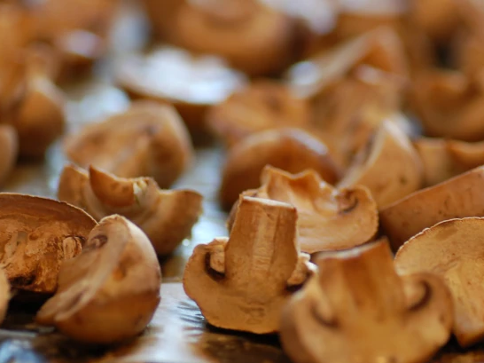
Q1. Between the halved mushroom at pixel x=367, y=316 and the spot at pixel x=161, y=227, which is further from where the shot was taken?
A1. The spot at pixel x=161, y=227

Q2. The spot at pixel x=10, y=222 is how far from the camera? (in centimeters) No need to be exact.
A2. 33 centimeters

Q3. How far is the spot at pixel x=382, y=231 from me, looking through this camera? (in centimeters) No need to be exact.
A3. 36 centimeters

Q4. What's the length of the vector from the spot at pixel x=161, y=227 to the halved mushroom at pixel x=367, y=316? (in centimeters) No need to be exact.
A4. 9 centimeters

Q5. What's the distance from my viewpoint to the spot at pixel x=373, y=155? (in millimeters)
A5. 384 millimeters

